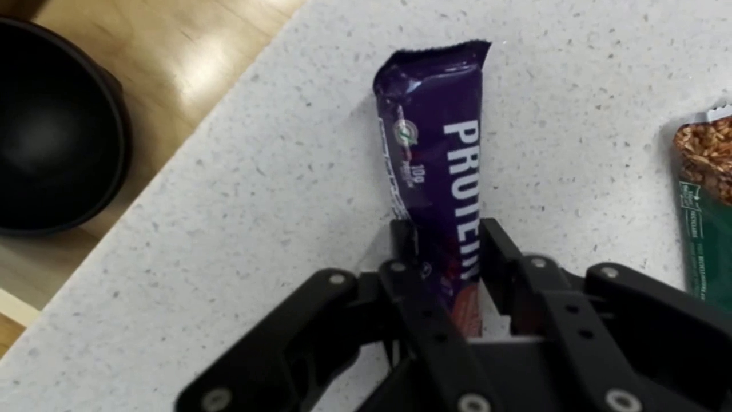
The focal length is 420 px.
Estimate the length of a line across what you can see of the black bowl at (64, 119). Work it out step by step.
True size ~ 10.7 cm
Edge pixels: (65, 40), (65, 229)
Apparent size = 229 - 40 = 189 px
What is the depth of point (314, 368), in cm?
10.6
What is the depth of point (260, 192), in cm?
16.6
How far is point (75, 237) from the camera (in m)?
0.299
